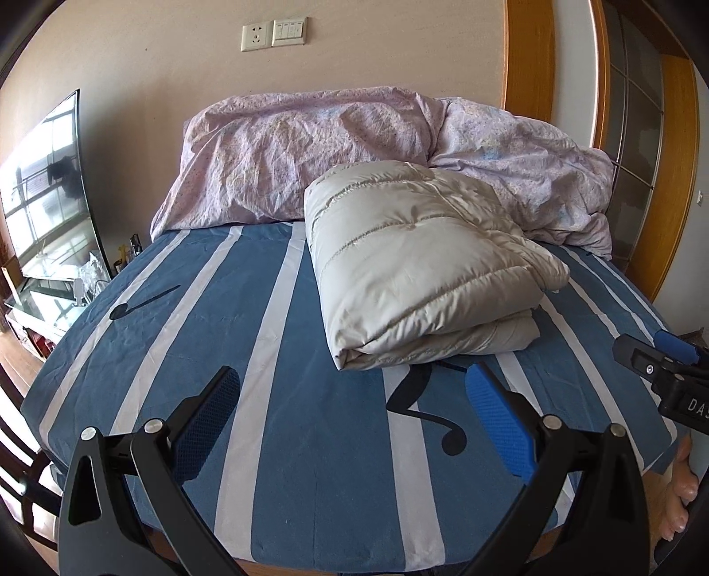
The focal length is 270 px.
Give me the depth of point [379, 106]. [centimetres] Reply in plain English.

The photo places point [379, 106] at a depth of 47.9 cm.

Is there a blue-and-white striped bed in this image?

Yes

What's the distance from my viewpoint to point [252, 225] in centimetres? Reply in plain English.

From the viewpoint of this photo, point [252, 225] is 50.5 cm away.

